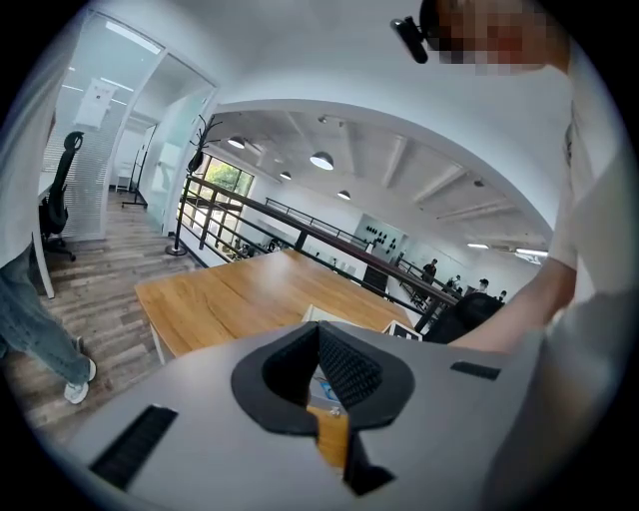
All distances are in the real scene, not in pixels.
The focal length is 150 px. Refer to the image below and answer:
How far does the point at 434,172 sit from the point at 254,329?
5.324m

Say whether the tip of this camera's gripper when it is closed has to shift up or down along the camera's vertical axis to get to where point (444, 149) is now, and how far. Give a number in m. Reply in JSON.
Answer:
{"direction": "up", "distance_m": 0.960}

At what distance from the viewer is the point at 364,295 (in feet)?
3.209

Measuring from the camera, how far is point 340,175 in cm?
648.9

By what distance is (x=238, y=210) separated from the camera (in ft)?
20.294

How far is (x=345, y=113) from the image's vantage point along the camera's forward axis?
110.9 cm

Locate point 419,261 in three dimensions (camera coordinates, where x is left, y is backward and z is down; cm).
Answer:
(-472.0, -626.7, 45.1)

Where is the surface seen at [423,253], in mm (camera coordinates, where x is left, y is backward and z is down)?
(-4898, -6201, 29)

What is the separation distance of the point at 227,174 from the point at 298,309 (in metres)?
6.768

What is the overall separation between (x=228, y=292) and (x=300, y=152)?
6341 mm

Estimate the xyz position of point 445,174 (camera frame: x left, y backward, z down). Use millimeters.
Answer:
(-3548, -3184, -2195)

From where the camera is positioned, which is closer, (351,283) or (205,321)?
(205,321)

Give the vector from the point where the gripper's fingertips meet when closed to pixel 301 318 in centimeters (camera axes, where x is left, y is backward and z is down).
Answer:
(7.3, -40.8, 18.9)

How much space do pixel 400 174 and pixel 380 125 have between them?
14.663 feet

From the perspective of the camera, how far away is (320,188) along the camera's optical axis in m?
6.757

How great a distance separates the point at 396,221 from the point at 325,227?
11.024 feet

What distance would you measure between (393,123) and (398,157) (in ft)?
11.502

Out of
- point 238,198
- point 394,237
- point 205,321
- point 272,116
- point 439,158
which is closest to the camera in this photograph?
point 205,321

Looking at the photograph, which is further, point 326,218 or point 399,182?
point 326,218

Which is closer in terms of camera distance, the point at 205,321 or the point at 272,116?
the point at 205,321

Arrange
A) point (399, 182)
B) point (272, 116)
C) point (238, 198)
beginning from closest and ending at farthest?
point (238, 198) → point (272, 116) → point (399, 182)

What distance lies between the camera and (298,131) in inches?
158.97

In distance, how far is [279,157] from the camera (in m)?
4.835

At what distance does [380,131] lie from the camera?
2.956 metres

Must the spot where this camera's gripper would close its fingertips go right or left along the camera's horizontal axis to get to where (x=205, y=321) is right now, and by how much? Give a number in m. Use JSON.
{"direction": "left", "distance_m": 0.309}

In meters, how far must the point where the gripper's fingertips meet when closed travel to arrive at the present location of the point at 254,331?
0.372

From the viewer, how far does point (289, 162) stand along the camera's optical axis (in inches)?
237.29
